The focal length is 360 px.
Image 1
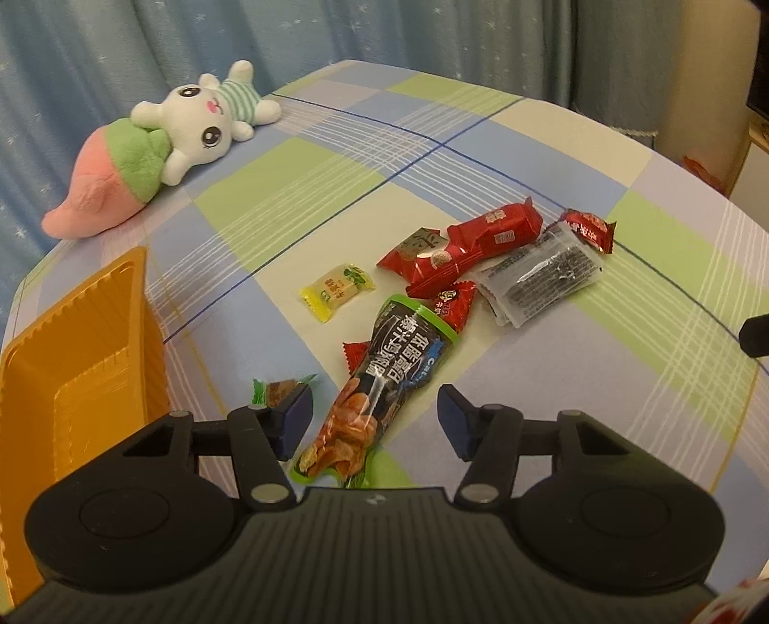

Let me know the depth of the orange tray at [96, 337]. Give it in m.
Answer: 0.240 meters from the camera.
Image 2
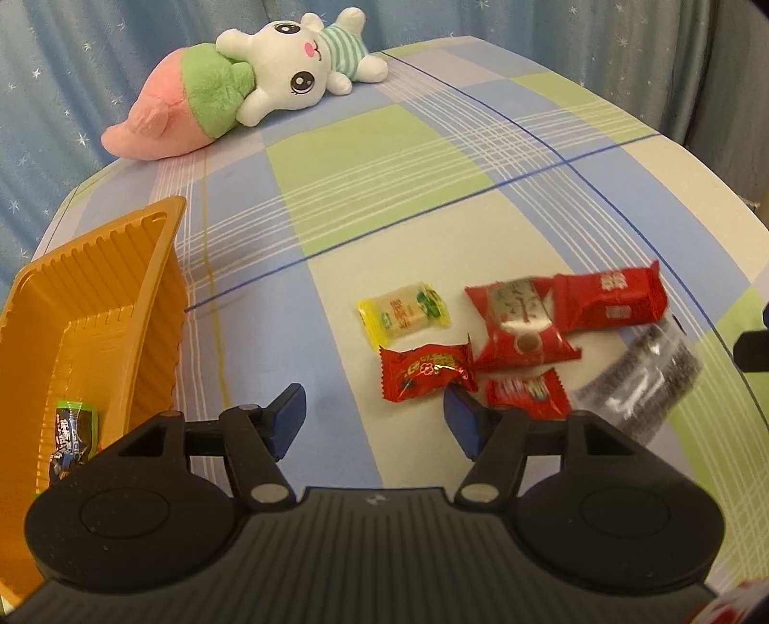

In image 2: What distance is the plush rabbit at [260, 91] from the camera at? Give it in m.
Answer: 0.337 meters, roughly.
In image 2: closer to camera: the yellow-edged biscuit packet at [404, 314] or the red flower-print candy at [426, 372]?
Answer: That would be the red flower-print candy.
